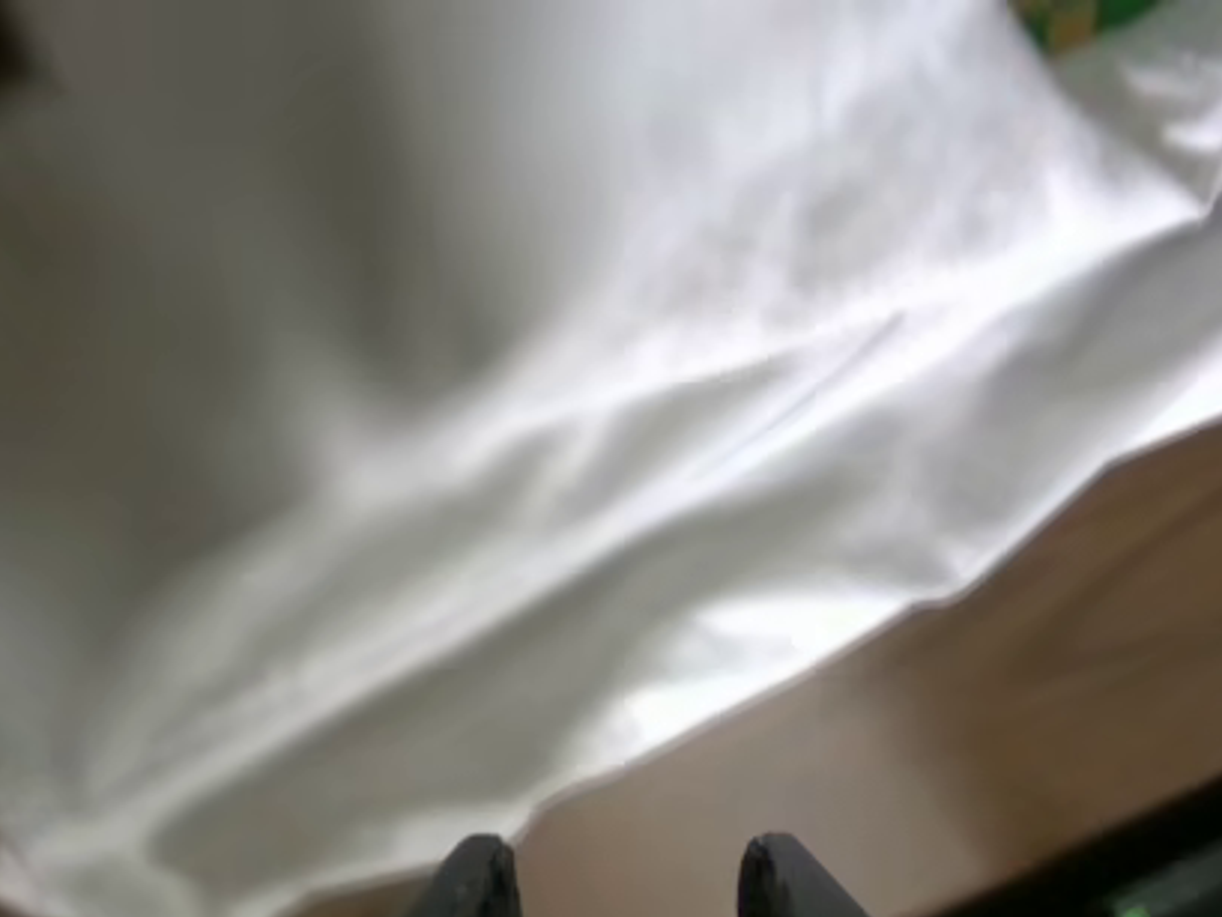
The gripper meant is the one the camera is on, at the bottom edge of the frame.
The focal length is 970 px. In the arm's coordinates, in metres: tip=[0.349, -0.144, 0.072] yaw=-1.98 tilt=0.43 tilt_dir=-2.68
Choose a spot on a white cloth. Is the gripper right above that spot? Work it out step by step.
White cloth: pixel (342, 404)
Going straight down, the gripper lands at: (456, 430)
Gap right in the picture ≈ -0.016 m
Gap up in the picture ≈ 0.008 m
Picture right, in the arm's axes = (cos(yaw), sin(yaw)) = (cos(-1.98), sin(-1.98)) = (-0.398, -0.917)
Picture up, in the arm's axes = (-sin(yaw), cos(yaw)) = (0.917, -0.398)
Move = gap right * picture right + gap up * picture up = -0.016 * (-0.398, -0.917) + 0.008 * (0.917, -0.398) = (0.014, 0.011) m
New position = tip + move = (0.349, -0.144) + (0.014, 0.011) = (0.363, -0.133) m
Length of the move = sqrt(0.014^2 + 0.011^2) = 0.018 m
Lined up (within 0.02 m)? 0.018 < 0.02, so yes
